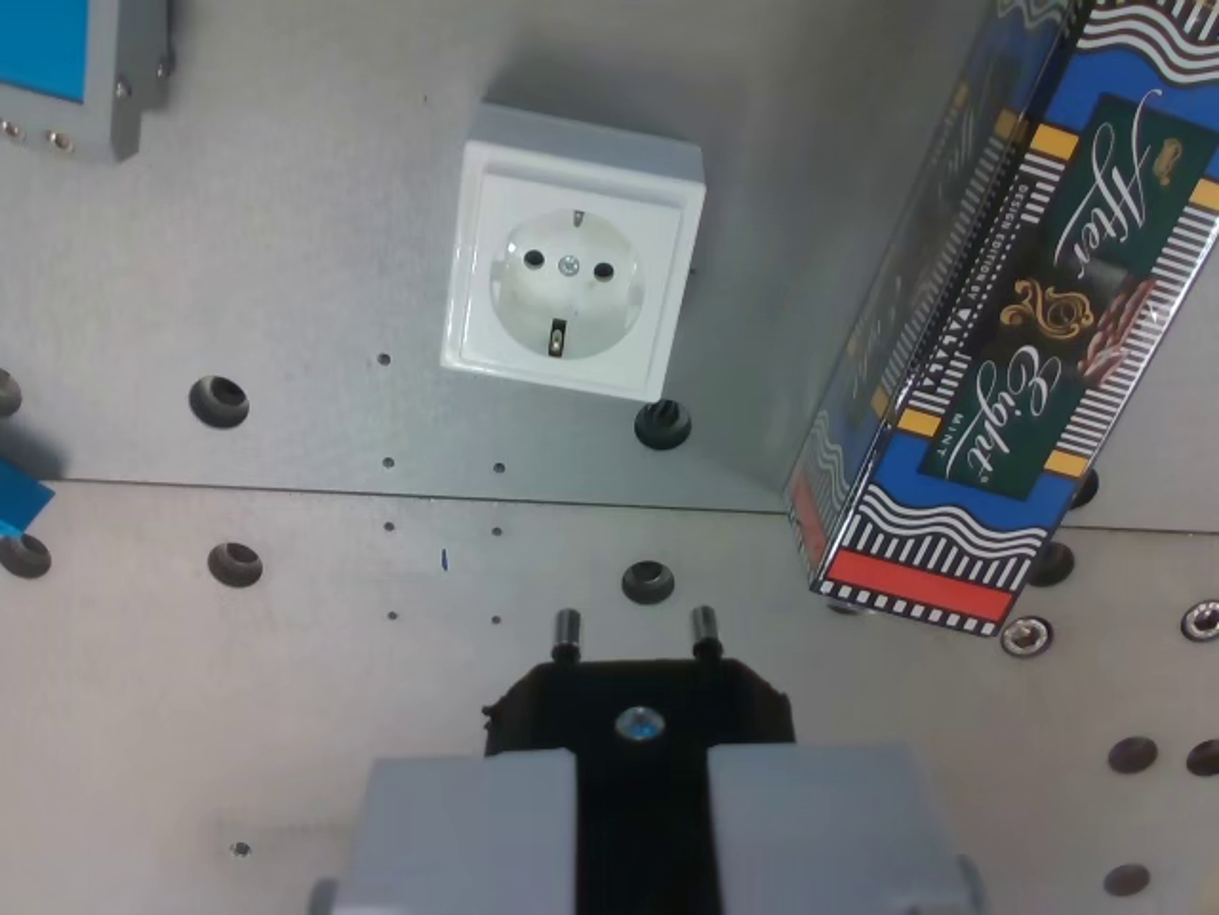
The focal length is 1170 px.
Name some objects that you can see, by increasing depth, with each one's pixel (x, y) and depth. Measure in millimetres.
- After Eight chocolate box: [1061, 214], 279 mm
- white power socket: [574, 243], 306 mm

